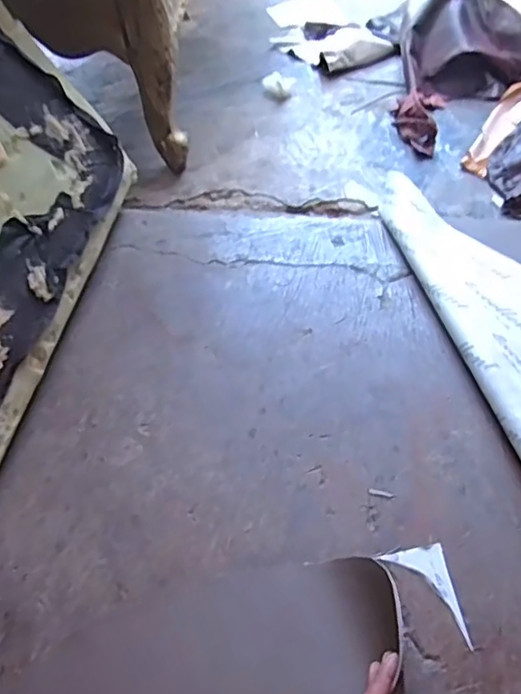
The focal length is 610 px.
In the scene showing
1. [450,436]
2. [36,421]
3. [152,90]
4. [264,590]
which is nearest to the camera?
[264,590]

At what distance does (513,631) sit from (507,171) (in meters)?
0.835

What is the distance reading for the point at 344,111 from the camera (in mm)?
1294

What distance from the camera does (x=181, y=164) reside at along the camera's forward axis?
1.196m

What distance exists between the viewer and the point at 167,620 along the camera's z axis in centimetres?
59.0

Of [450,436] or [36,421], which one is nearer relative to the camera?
[450,436]

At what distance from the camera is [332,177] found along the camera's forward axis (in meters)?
1.157

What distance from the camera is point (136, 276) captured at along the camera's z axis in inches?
34.24

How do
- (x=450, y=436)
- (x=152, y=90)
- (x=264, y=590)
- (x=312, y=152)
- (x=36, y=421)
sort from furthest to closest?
(x=312, y=152) → (x=152, y=90) → (x=36, y=421) → (x=450, y=436) → (x=264, y=590)

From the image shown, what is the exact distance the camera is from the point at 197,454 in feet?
2.273

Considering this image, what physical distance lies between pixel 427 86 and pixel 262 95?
0.349 metres

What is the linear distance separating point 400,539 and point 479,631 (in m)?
0.112

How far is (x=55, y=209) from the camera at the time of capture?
80.3 centimetres

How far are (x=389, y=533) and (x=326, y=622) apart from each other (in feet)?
0.362

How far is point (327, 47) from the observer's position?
139.6cm

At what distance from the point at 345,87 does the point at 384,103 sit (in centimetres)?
11.6

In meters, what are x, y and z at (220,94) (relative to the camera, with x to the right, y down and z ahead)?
(-0.082, -0.541, 1.352)

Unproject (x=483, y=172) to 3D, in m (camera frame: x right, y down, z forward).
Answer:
(0.417, -0.323, 1.119)

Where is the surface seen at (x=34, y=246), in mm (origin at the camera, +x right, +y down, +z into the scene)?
(-270, -119, 766)

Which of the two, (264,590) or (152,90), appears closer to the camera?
(264,590)

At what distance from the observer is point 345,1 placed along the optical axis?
1.601 meters

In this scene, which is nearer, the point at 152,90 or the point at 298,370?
the point at 298,370

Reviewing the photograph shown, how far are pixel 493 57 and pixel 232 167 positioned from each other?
23.63 inches
